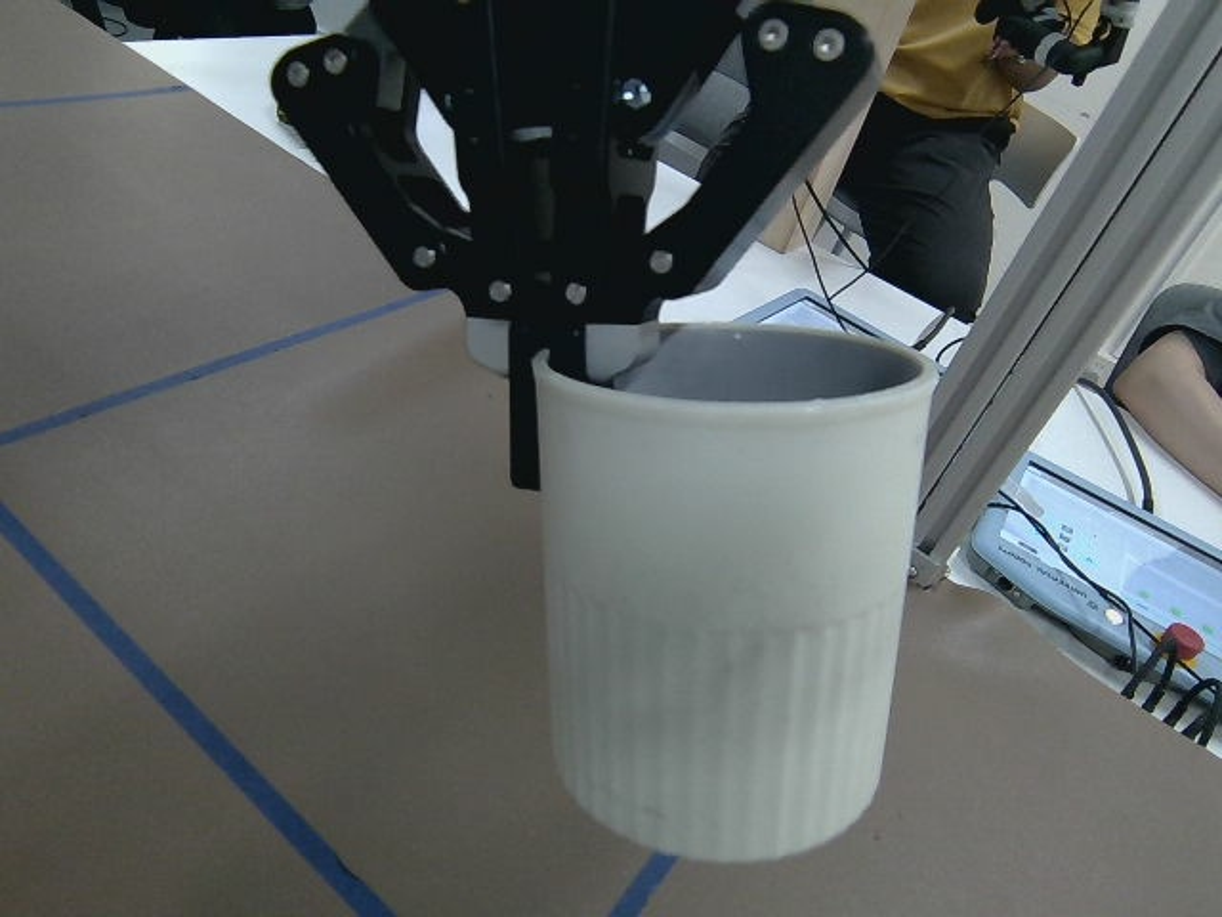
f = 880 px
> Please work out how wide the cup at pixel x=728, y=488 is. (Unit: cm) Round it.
9
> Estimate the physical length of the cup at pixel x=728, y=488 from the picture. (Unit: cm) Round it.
14
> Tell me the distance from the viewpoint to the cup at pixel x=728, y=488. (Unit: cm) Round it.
18
